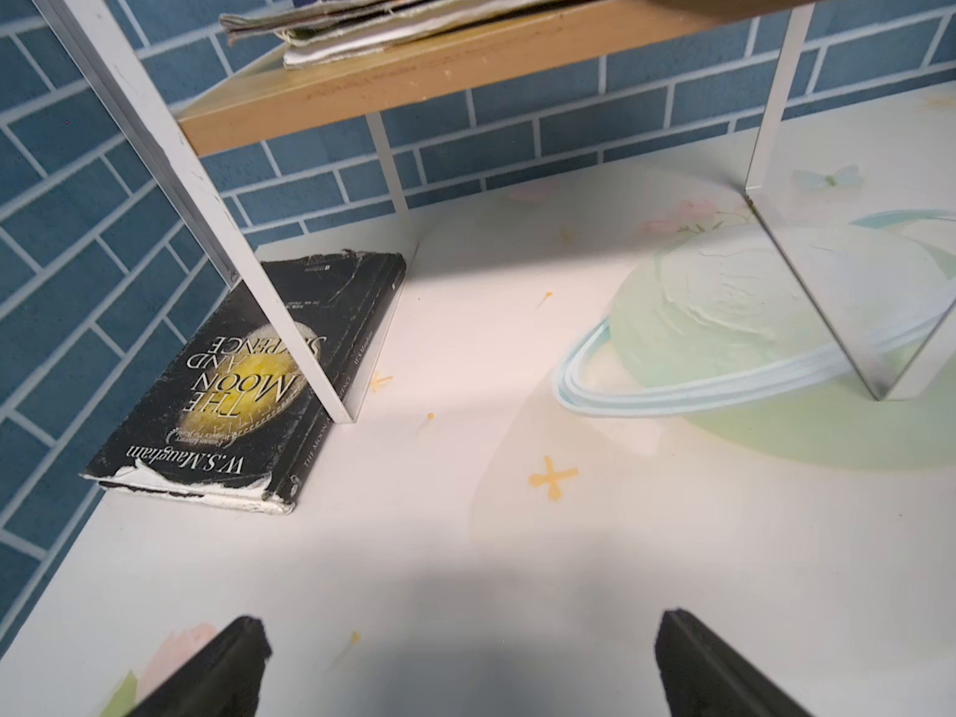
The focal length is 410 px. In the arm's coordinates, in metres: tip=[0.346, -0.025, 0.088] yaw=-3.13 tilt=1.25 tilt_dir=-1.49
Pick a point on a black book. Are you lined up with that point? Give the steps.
Black book: pixel (224, 385)
Spot straight below the gripper: (507, 695)
Error right in the picture ~ -0.183 m
Error up in the picture ~ 0.169 m
Picture right, in the arm's axes = (cos(yaw), sin(yaw)) = (cos(-3.13), sin(-3.13)) = (-1.000, -0.012)
Picture up, in the arm's axes = (-sin(yaw), cos(yaw)) = (0.012, -1.000)
Move = error right * picture right + error up * picture up = -0.183 * (-1.000, -0.012) + 0.169 * (0.012, -1.000) = (0.185, -0.167) m
New position = tip + move = (0.346, -0.025) + (0.185, -0.167) = (0.531, -0.192) m
Length of the move = sqrt(0.185**2 + (-0.167)**2) = 0.249 m
Lined up (within 0.02 m)? 0.249 >= 0.02, so no
